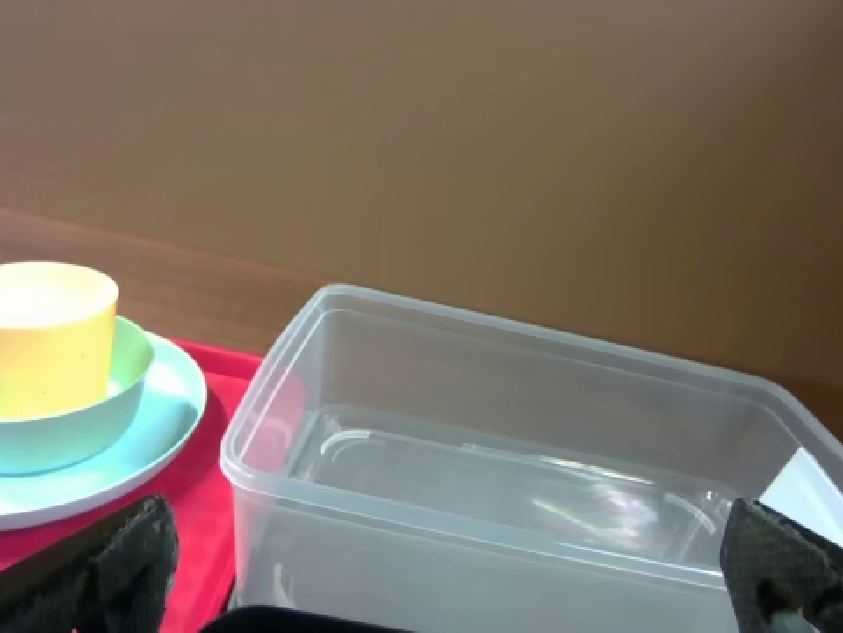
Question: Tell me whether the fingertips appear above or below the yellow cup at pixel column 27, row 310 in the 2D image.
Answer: The fingertips appear below the yellow cup at pixel column 27, row 310 in the 2D image.

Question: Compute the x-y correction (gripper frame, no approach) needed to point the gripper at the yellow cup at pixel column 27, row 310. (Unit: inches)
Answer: Aligning the claw with the yellow cup at pixel column 27, row 310 in the tool frame takes 8.4in left and 1.7in down.

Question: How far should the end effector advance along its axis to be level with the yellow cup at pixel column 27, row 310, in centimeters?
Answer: Approx. 18.5cm.

